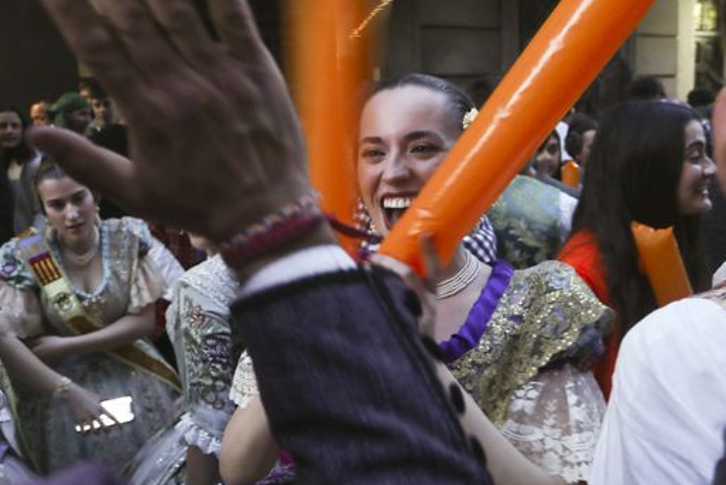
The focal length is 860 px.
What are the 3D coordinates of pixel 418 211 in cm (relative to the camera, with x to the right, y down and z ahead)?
(8, -4, 124)

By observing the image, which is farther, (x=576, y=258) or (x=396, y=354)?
(x=576, y=258)

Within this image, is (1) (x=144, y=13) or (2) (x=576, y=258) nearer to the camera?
(1) (x=144, y=13)

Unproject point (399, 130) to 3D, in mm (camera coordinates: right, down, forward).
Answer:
(84, -274, 2119)

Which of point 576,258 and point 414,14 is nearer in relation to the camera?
point 576,258

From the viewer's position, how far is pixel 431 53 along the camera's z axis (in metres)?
10.4

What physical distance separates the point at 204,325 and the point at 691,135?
1.81m

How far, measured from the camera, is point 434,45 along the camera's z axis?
10.4 m

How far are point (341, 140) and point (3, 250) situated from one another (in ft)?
9.09

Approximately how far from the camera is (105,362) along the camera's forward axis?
3471 millimetres

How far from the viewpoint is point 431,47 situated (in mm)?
10388

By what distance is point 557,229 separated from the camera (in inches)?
140

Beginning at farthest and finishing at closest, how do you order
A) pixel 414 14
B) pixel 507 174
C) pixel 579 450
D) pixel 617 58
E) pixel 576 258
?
pixel 414 14 > pixel 617 58 > pixel 576 258 > pixel 579 450 > pixel 507 174

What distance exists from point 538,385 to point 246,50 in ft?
3.91

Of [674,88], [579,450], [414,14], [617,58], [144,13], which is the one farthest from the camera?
[674,88]

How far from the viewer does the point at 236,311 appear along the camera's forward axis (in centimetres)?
84

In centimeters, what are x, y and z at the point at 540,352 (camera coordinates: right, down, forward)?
(35, 22, 179)

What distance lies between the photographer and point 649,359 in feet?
4.16

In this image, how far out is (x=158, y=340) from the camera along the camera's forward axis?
439cm

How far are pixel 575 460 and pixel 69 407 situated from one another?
2.16m

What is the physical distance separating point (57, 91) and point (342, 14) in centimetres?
755

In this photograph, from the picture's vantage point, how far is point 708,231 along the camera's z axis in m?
3.52

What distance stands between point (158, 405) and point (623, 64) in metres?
4.28
